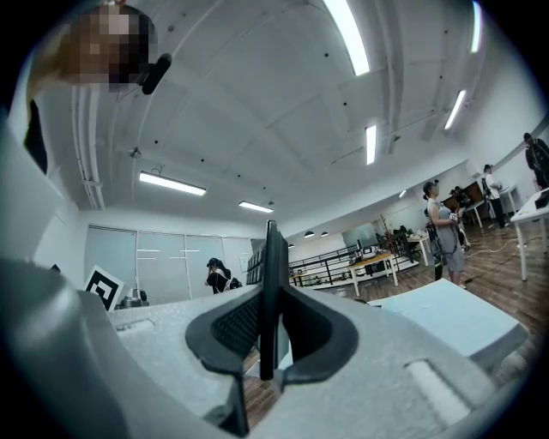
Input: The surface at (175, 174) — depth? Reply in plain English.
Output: The surface at (175, 174) appears at a camera distance of 2.57 m.
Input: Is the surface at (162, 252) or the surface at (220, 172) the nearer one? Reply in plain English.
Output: In the depth comparison of the surface at (162, 252) and the surface at (220, 172), the closer one is the surface at (162, 252).
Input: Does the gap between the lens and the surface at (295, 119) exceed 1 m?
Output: yes
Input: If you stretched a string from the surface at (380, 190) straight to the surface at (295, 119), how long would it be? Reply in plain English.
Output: The actual distance between the surface at (380, 190) and the surface at (295, 119) is close to 3.19 m.
